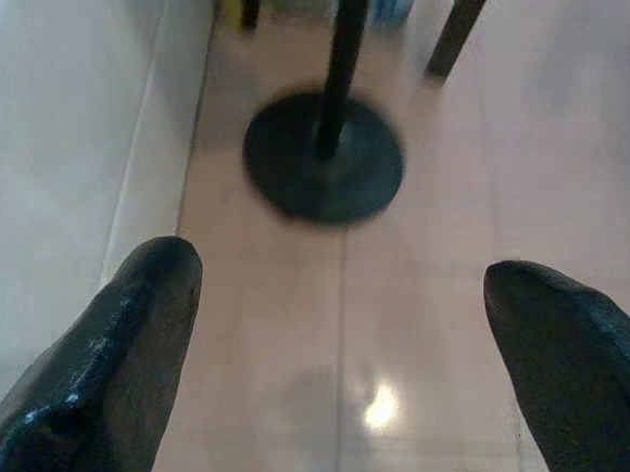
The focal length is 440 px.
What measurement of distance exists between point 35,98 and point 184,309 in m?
0.284

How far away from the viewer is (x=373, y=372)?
69.4cm

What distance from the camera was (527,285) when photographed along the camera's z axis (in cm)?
8.5

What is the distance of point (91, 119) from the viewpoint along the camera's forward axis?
373 mm

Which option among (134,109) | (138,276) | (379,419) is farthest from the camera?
(379,419)

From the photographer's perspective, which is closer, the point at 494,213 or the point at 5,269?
the point at 5,269

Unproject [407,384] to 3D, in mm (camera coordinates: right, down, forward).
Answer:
(145, 233, 691)

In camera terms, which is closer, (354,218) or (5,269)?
(5,269)

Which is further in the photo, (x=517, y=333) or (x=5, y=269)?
(x=5, y=269)

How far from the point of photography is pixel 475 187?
809 mm

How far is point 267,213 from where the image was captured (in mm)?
778

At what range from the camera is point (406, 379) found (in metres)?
0.694

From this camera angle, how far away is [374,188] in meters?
0.786

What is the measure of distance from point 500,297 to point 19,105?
308 millimetres

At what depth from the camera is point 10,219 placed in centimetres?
27.8

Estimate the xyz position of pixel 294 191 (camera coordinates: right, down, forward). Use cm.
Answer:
(-3.6, -7.9, 77.9)

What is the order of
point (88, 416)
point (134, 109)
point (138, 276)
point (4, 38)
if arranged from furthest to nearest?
point (134, 109), point (4, 38), point (138, 276), point (88, 416)

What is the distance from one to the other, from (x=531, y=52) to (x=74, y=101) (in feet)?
2.899

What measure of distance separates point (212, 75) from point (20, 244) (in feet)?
2.032

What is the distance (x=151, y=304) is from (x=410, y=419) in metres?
0.681

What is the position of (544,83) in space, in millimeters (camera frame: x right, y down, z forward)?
(458, -306, 882)

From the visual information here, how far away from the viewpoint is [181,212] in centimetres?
74.9

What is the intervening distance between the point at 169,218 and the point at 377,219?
0.351m
